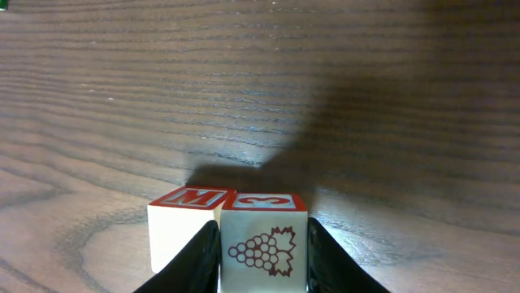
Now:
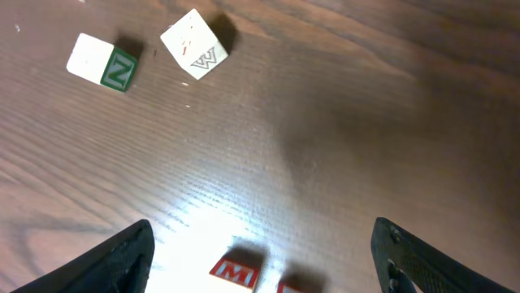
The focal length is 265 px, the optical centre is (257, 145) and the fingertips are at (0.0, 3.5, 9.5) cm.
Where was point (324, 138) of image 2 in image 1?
out of view
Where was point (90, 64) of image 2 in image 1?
out of view
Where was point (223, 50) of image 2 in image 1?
out of view
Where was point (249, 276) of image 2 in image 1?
[217, 197]
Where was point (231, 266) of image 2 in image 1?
[192, 192]
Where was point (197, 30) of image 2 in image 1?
out of view
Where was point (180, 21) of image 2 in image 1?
out of view
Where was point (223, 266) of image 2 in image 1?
[178, 194]
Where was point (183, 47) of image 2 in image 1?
out of view
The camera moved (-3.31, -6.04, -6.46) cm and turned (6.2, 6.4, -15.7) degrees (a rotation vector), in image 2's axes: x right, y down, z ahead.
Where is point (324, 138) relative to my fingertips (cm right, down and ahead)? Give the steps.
In image 1: out of view, so can't triangulate
Estimated depth ≈ 18.8 cm
Right of the camera = (x - centre x) * depth / focal length = (324 - 257) * 18.8 / 265 = 4.8 cm
Down from the camera = (y - centre y) * depth / focal length = (138 - 145) * 18.8 / 265 = -0.5 cm
From the fingertips = (right, down, depth) - fingertips = (4.8, -0.5, 18.8) - (0.0, 3.5, 9.5) = (4.8, -4.0, 9.3) cm
Is that point where the fingertips would close? no
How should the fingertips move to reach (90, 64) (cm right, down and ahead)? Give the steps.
In image 1: out of view, so can't triangulate
Estimated depth ≈ 18.8 cm
Right of the camera ≈ -12.0 cm
Down from the camera ≈ -5.8 cm
From the fingertips = (right, down, depth) - fingertips = (-12.0, -5.8, 18.8) - (0.0, 3.5, 9.5) = (-12.0, -9.3, 9.3) cm
Is that point where the fingertips would close? no
